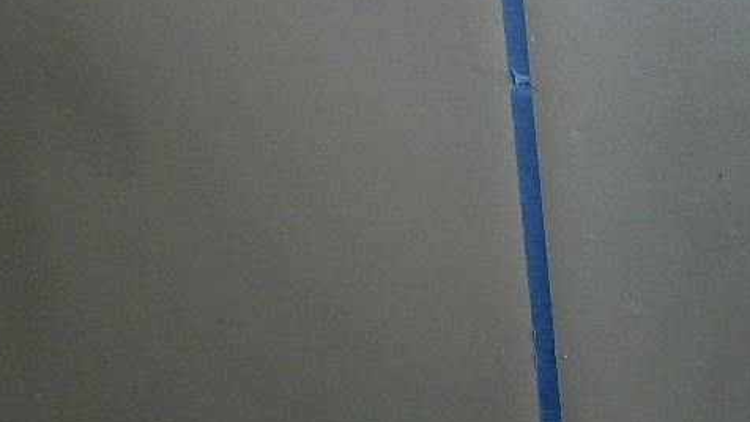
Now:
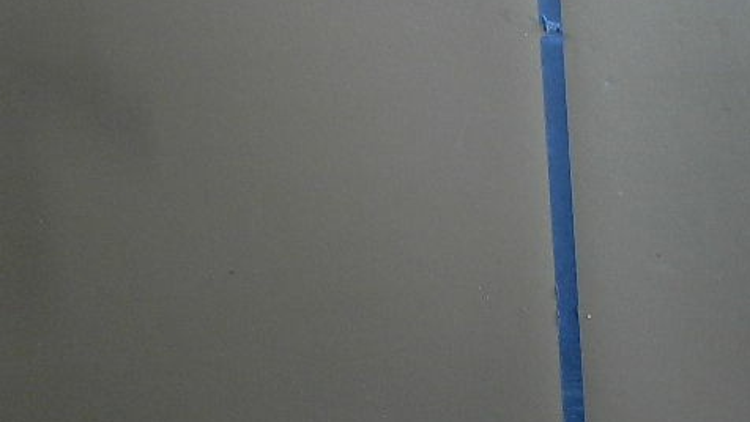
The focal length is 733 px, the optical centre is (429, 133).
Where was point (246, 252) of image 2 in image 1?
[234, 302]
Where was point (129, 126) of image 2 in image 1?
[121, 184]
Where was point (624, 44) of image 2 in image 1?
[591, 95]
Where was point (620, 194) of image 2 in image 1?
[591, 238]
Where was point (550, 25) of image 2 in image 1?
[519, 79]
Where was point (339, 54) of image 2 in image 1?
[319, 110]
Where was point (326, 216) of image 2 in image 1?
[310, 265]
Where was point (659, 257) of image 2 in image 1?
[631, 297]
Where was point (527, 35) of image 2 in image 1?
[497, 88]
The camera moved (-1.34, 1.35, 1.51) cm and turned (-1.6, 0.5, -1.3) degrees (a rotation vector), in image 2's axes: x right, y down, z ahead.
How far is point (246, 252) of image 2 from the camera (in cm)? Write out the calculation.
Match in image 1: (234, 302)
Lens distortion: small
With the camera's turn undone = (234, 302) rotated by (1.6, -0.5, 1.3) degrees = (225, 276)
Shift in y = 276 − 252 = 24 px
Pixels from centre = 276 − 133 = 143 px
Depth = (focal length × move down − pixels from centre × move ahead) ÷ shift = (733 × 1.35 − 143 × 1.51) ÷ 24 = (989.55 − 215.93) ÷ 24 = 773.62 ÷ 24 = 32.2 cm
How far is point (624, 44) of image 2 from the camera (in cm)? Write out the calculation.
Match in image 1: (591, 95)
Lens distortion: small
With the camera's turn undone = (591, 95) rotated by (1.6, -0.5, 1.3) degrees = (586, 78)
Shift in x = 586 − 624 = -38 px
Pixels from centre = 586 − 429 = 157 px
Depth = (focal length × move right − pixels from centre × move ahead) ÷ shift = (733 × (-1.34) − 157 × 1.51) ÷ (-38) = (-982.22 − 237.07) ÷ (-38) = -1219.29 ÷ (-38) = 32.1 cm
